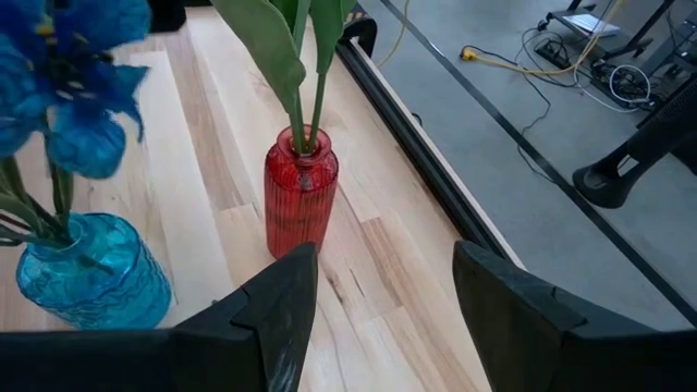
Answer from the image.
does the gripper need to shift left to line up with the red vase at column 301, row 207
Yes
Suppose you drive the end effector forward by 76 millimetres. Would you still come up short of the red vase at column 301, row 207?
Yes
